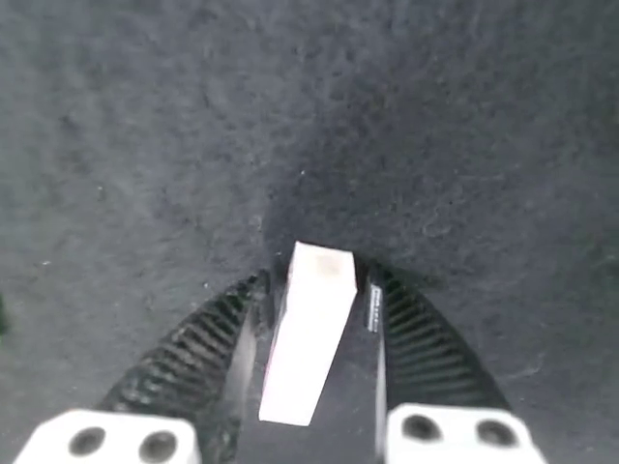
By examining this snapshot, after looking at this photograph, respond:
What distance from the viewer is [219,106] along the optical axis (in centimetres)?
9.5

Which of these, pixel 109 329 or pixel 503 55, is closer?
pixel 503 55

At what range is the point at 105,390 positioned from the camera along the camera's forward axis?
16.5 cm

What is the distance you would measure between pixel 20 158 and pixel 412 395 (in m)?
0.11

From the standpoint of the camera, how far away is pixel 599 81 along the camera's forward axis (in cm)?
8.4

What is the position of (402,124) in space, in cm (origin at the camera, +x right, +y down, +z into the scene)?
(2.1, -2.1, 9.3)

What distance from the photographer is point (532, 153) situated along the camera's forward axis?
0.305ft

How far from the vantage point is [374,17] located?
0.08m

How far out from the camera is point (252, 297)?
0.12m

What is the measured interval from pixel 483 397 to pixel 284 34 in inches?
3.13

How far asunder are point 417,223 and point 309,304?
35mm

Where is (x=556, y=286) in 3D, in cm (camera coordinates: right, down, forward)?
(6.4, 1.5, 11.2)

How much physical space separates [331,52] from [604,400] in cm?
13.1

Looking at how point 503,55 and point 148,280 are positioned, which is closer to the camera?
point 503,55

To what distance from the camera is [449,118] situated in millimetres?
91

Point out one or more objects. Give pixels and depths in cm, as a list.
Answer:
- white eraser (309,333): 12.3 cm

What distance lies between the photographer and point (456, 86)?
87mm
